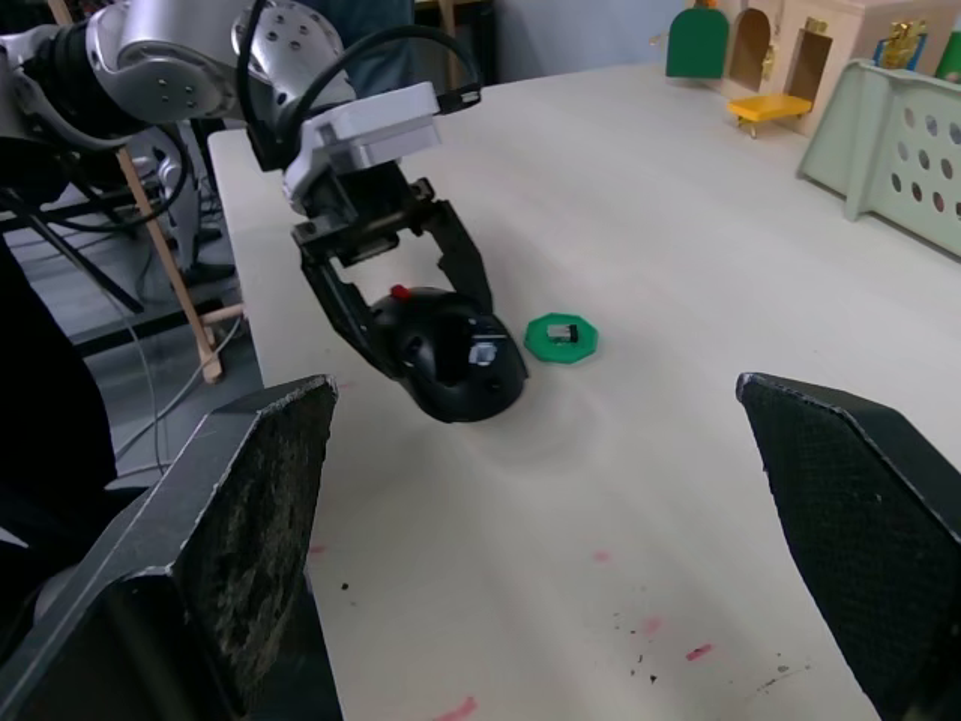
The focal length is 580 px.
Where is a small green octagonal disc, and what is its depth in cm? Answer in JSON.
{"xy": [559, 337], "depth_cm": 37.1}
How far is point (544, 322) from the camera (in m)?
0.385
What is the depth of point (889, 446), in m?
0.068
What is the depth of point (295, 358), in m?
0.380
